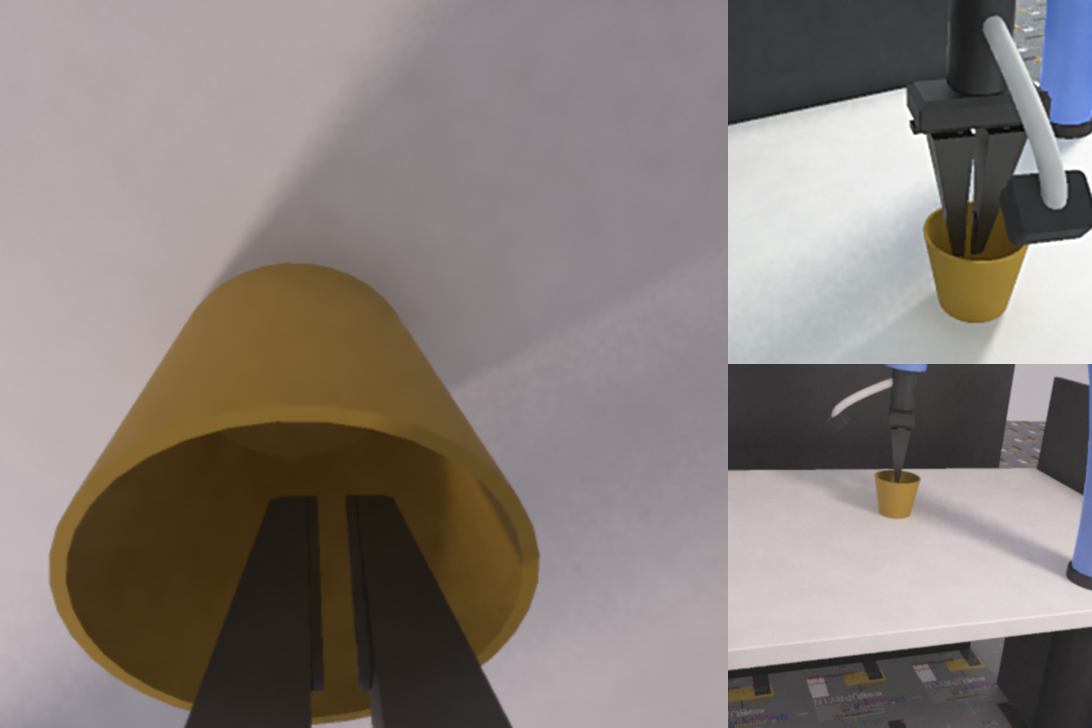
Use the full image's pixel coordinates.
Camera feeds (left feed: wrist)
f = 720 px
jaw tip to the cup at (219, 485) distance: 0.05 m
